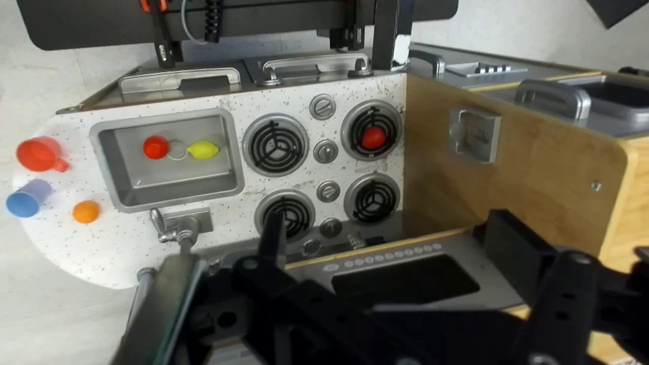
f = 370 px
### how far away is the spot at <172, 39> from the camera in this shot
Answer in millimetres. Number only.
495

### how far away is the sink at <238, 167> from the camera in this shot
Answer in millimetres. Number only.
733

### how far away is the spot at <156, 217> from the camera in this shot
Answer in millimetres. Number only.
686

